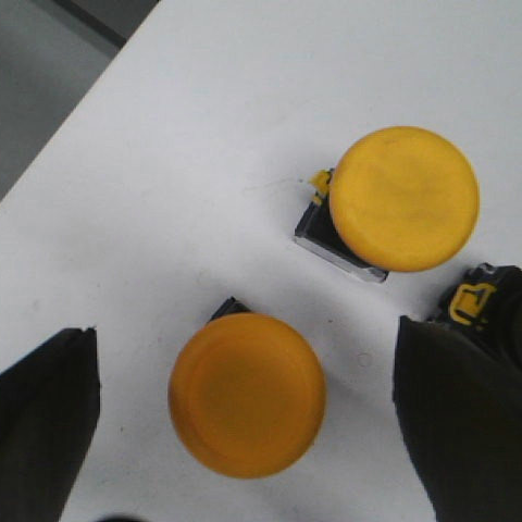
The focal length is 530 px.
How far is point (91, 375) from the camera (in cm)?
10.9
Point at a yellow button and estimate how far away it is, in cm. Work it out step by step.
Pixel: (402, 190)
Opposite edges: (330, 199), (477, 199)
Apparent size = 477 - 330 = 147 px
True size ≈ 3.8 cm
Depth = focal length × true size / apparent size = 530 × 3.8 / 147 = 13.7 cm
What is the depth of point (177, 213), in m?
0.21
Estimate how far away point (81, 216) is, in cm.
21.1
